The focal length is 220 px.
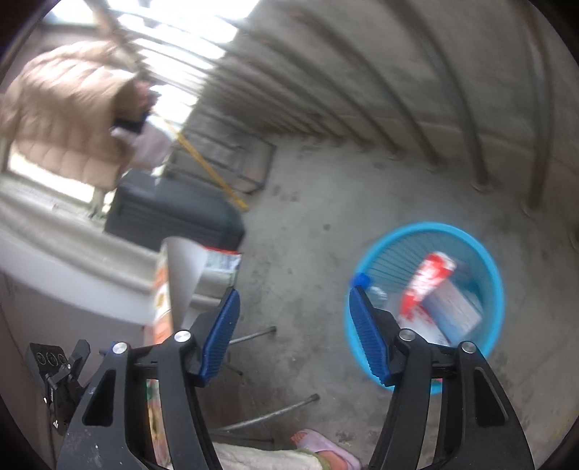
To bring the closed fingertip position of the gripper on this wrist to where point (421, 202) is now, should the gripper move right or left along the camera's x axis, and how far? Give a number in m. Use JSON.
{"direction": "right", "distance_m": 0.303}

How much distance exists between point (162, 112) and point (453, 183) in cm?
157.6

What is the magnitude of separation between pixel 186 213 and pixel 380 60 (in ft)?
3.381

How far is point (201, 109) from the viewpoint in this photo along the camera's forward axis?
124.4 cm

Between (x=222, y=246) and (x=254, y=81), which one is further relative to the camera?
(x=222, y=246)

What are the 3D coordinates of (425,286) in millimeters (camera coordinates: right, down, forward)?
(143, 54, 214)

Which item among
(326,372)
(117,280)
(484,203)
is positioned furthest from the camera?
(117,280)

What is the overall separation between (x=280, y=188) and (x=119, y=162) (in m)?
0.767

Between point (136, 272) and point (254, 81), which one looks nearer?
point (254, 81)

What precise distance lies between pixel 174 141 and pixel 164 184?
0.304 m

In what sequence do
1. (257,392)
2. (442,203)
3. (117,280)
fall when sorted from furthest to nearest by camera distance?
1. (117,280)
2. (257,392)
3. (442,203)

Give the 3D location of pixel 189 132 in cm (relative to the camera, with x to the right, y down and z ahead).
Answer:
(-73.9, -72.6, 127.1)

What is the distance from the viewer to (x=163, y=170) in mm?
1283

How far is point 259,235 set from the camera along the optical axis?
42.25 inches

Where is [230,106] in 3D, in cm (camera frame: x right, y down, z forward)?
(-38.1, -75.6, 107.5)

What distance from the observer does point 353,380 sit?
1.541 feet

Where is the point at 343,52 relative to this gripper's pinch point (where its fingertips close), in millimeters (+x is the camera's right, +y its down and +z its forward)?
(75, -337, 131)

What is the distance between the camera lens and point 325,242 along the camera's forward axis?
2.333 ft

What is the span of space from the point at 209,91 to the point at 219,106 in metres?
0.225

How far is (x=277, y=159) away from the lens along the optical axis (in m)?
1.182

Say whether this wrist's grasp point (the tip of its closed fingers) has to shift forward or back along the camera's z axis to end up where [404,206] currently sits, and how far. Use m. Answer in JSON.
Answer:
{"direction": "forward", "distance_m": 0.388}

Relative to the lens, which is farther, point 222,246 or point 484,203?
point 222,246

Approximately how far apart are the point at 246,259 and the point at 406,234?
924 millimetres

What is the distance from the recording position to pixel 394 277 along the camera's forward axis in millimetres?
354

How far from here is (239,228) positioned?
1.181 metres

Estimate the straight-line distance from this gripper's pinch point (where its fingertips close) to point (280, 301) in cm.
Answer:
69.8

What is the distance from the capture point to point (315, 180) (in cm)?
84.5
